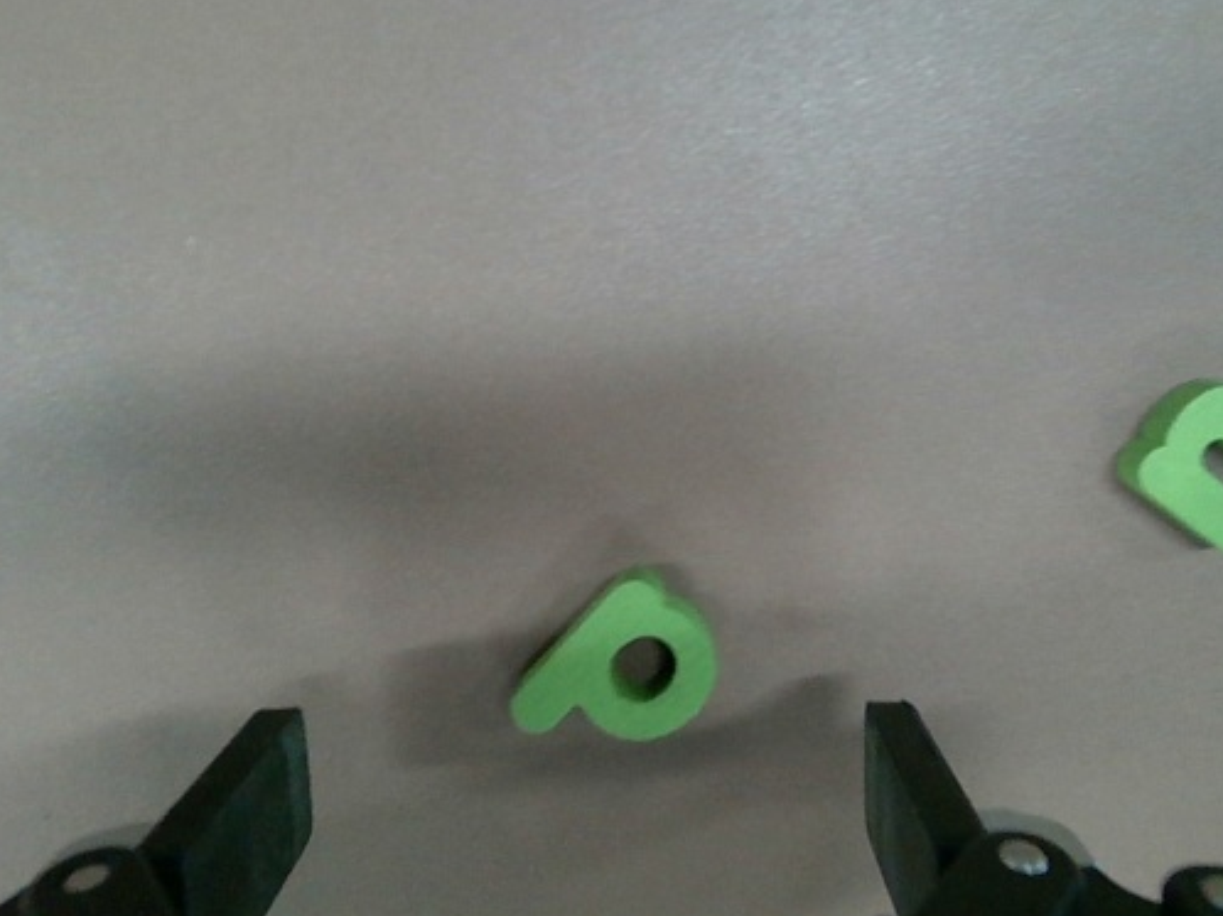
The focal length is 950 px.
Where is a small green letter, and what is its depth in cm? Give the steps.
Location: (578, 674)
Edge pixels: (567, 629), (674, 731)
Size in pixels = √((674 - 567)² + (731 - 629)²) = 148 px
Real size ≈ 2.5 cm
Depth = focal length × real size / size in pixels = 950 × 2.5 / 148 = 16.0 cm
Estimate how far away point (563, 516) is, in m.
0.158
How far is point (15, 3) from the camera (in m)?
0.149
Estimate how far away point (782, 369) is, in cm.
15.6
